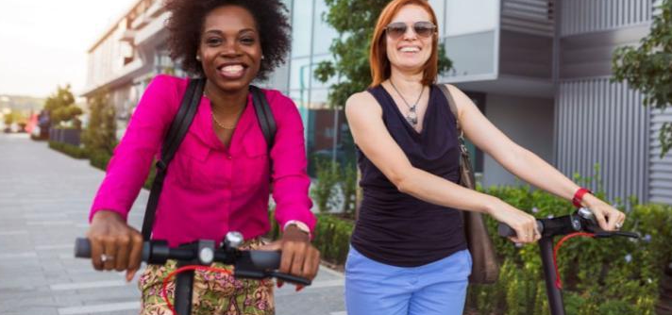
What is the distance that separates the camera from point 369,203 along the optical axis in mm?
2455

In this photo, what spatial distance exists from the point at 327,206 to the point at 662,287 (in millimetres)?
5785

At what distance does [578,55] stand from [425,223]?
42.4ft

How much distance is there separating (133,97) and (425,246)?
5816 centimetres

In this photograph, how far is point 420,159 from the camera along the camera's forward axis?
7.59 ft

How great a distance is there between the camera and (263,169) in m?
2.05

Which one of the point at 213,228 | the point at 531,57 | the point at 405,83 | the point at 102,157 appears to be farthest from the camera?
the point at 102,157

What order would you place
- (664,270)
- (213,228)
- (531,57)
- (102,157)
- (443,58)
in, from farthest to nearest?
(102,157) > (531,57) > (443,58) > (664,270) > (213,228)

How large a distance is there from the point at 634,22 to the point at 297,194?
12.5 m

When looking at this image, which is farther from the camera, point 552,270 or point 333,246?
point 333,246

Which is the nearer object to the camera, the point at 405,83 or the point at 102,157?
the point at 405,83

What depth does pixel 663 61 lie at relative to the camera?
18.9ft

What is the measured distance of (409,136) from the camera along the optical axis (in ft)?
7.69

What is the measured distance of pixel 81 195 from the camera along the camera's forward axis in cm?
1585

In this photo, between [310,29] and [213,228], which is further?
[310,29]

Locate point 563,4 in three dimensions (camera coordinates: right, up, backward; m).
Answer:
(4.65, 3.13, -14.57)

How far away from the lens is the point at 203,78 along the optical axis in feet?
6.92

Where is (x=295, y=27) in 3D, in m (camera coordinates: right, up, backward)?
(-1.18, 3.81, -20.99)

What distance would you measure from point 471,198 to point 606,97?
12.5 m

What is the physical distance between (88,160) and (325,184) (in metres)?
26.2

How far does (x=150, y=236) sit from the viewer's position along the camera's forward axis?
2078mm

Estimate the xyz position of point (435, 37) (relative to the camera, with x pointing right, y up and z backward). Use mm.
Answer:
(353, 427, -2533)

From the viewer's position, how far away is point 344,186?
10.8m
